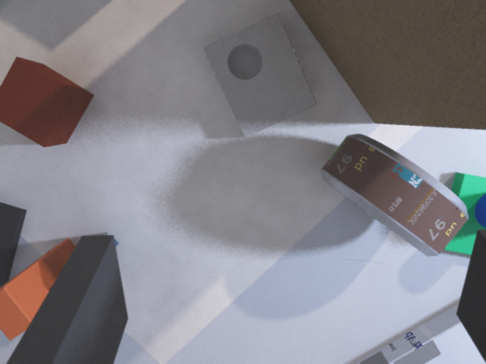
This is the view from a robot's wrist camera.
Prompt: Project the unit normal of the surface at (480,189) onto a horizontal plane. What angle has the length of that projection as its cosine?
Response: 90 deg

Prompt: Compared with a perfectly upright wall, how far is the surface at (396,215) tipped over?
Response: 82 deg

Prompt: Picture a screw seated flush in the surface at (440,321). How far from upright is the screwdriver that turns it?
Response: 90 deg

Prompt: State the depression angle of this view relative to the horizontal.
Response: 81 deg

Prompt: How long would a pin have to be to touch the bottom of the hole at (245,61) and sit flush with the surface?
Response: 0.5 in

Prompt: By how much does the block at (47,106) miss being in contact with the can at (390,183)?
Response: 6.1 in

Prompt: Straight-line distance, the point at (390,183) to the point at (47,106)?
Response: 7.9 in

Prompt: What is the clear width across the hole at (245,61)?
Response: 0.9 in

